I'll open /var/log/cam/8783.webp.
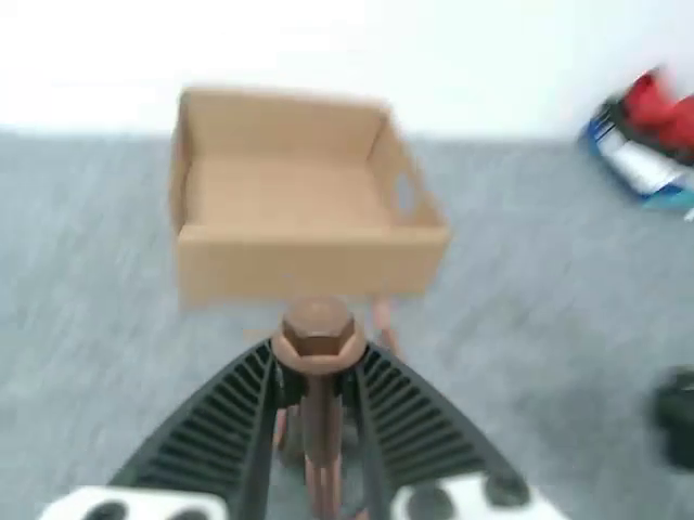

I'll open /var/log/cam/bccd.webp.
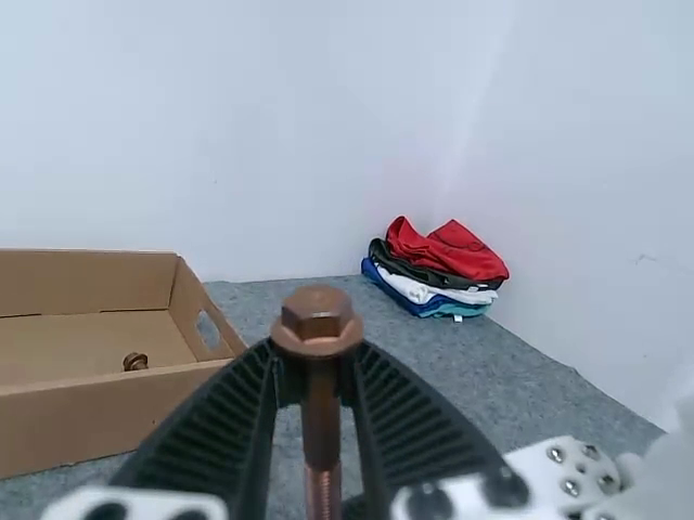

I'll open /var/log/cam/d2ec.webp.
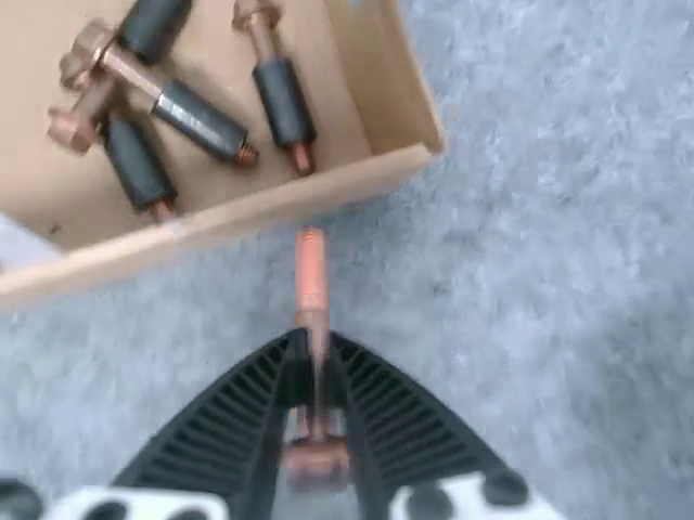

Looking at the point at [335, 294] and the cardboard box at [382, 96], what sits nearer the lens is the cardboard box at [382, 96].
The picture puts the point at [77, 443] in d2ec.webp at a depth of 204 mm.
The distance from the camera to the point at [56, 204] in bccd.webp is 465 mm.
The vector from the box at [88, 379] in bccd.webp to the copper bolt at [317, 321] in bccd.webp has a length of 251 mm.
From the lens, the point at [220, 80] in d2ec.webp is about 214 mm away.
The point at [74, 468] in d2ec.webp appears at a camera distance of 204 mm.
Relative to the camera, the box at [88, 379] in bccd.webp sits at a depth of 302 mm.
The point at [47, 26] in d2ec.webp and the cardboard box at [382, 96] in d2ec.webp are 146 mm apart.
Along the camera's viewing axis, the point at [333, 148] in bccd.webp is 639 mm out.
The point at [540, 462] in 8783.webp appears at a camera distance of 326 mm.
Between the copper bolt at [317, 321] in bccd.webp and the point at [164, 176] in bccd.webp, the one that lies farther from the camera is the point at [164, 176] in bccd.webp.
